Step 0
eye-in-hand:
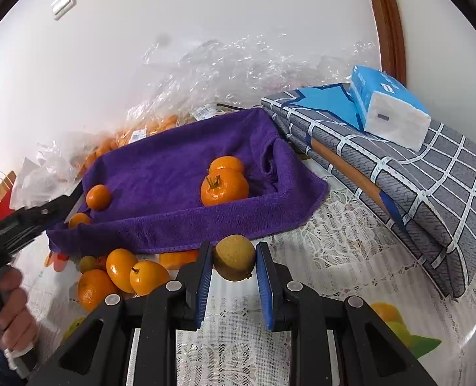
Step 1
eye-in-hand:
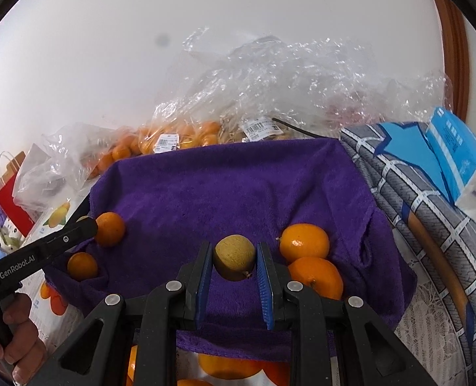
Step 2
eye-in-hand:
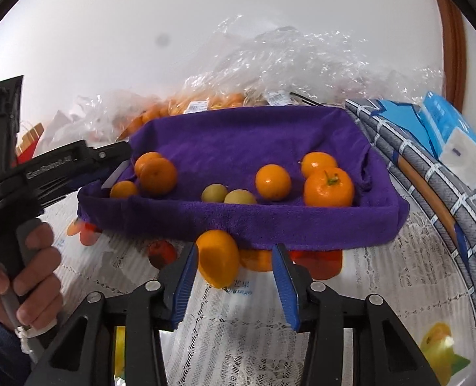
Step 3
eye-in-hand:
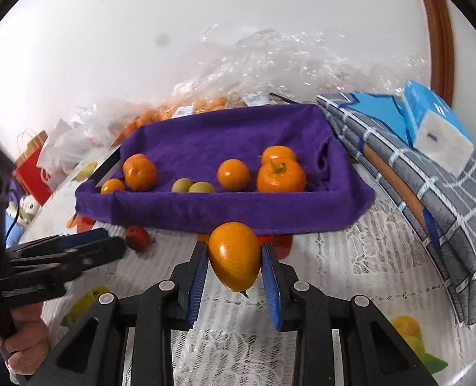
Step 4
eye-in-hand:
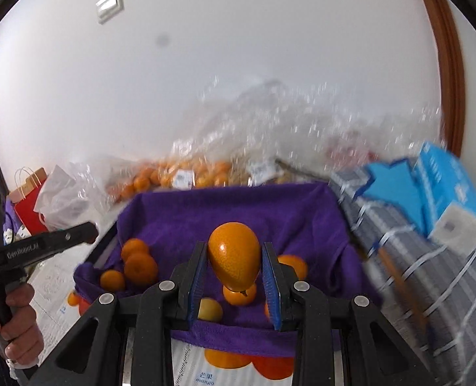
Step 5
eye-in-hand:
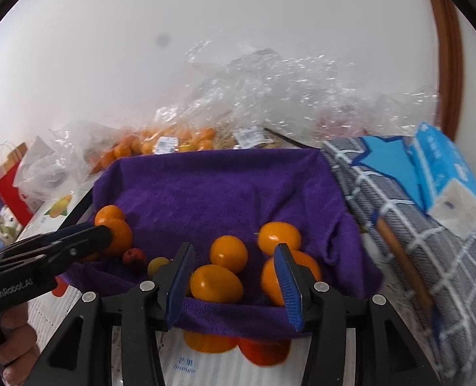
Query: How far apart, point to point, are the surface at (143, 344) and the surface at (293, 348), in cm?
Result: They're about 12 centimetres apart.
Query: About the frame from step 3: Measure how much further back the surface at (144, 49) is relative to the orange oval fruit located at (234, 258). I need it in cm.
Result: 29 centimetres more distance.
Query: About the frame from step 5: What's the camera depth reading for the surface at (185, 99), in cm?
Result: Depth: 38 centimetres.
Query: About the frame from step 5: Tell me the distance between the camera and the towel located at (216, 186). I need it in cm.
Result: Somewhere near 26 centimetres.
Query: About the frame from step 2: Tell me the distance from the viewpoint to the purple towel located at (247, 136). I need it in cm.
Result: That's 29 centimetres.
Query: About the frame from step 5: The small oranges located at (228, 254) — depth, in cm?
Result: About 15 centimetres from the camera.
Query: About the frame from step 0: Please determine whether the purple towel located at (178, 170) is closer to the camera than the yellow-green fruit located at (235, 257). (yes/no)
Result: No
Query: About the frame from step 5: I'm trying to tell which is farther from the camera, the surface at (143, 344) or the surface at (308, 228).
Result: It would be the surface at (308, 228).
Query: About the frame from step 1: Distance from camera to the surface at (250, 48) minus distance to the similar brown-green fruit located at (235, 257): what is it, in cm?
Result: Estimated 19 centimetres.
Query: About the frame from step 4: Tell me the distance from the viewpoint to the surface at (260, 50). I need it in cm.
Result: Roughly 33 centimetres.
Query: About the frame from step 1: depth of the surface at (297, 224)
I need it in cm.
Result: It's 14 centimetres away.
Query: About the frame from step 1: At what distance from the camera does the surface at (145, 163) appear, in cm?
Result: It's roughly 27 centimetres from the lens.
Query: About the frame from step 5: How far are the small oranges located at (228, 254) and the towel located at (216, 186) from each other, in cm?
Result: Best guess: 13 centimetres.
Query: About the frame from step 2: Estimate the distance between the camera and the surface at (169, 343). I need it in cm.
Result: The camera is 10 centimetres from the surface at (169, 343).
